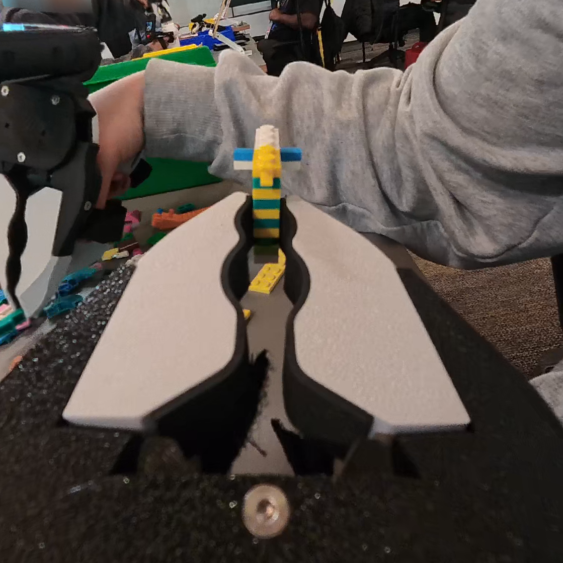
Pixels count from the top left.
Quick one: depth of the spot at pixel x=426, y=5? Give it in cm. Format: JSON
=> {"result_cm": 374.8}
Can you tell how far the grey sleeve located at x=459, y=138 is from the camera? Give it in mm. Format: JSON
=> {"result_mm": 259}
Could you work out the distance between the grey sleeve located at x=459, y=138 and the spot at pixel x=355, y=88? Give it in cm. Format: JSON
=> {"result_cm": 8.6}
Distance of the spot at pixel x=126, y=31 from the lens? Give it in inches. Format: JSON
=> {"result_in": 73.2}
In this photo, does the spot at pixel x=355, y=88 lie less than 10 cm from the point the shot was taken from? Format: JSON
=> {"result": false}
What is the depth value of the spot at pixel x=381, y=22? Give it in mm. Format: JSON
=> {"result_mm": 3699}
